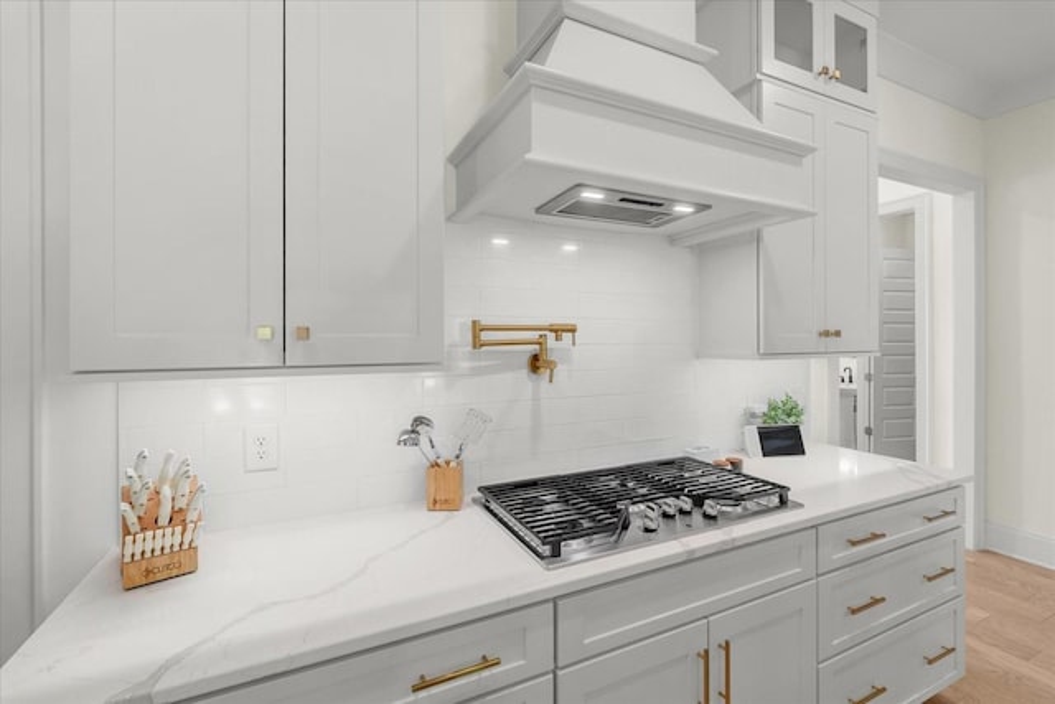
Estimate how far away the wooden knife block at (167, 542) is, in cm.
115.4
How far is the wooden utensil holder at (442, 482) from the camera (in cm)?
162.1
